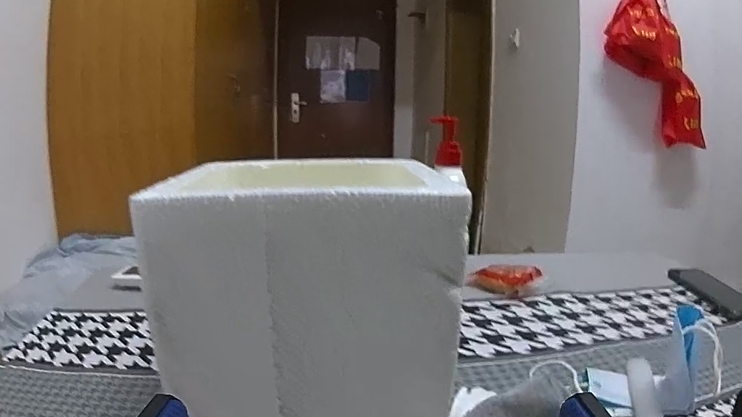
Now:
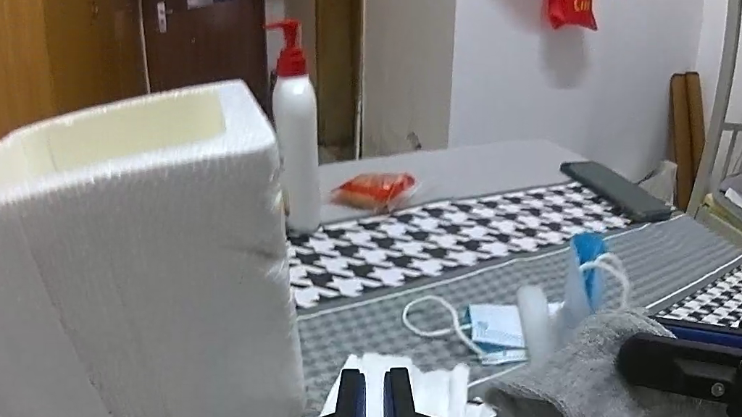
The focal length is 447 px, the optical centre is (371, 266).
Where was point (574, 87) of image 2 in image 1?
[685, 208]
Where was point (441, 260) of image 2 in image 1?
[562, 338]
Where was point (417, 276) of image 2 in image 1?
[542, 348]
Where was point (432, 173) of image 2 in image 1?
[553, 271]
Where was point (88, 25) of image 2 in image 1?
[230, 102]
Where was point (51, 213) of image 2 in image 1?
[293, 211]
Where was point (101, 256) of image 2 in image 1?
[325, 254]
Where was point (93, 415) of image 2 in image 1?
[262, 398]
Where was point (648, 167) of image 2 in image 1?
out of view
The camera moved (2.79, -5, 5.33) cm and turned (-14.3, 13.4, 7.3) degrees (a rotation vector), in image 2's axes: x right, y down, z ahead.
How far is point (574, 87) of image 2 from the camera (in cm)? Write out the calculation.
Same point in image 1: (685, 208)
Lens distortion: too large to triangulate
Depth by eye ~ 156.9 cm
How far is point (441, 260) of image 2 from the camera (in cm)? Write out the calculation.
Same point in image 1: (562, 338)
Lens distortion: too large to triangulate
Depth by eye ~ 39.9 cm
